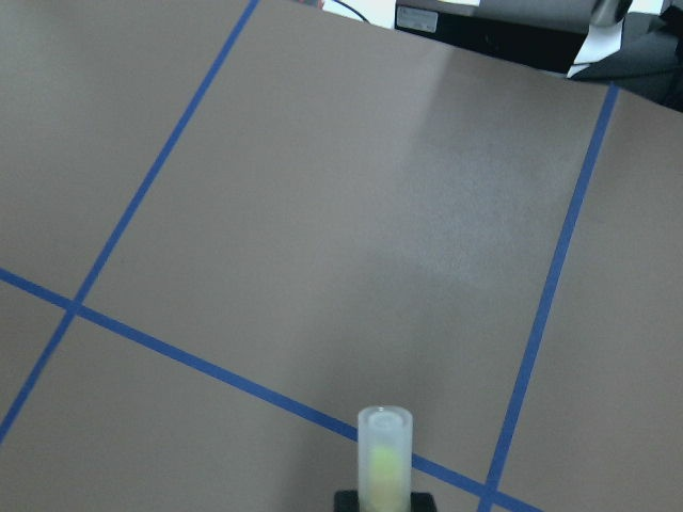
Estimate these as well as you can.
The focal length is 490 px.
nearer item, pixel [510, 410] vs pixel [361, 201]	Pixel [510, 410]
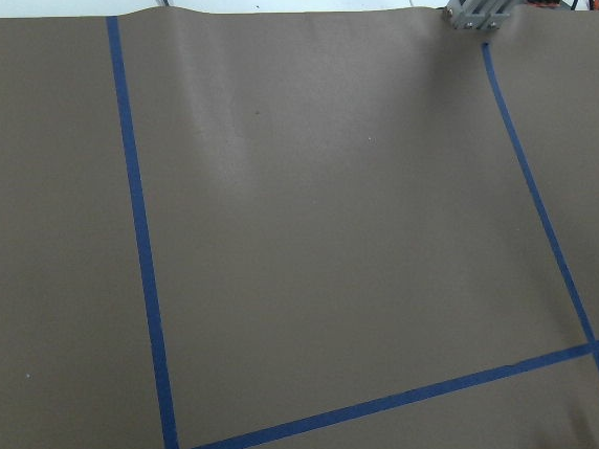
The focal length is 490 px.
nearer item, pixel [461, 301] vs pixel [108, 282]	Pixel [108, 282]
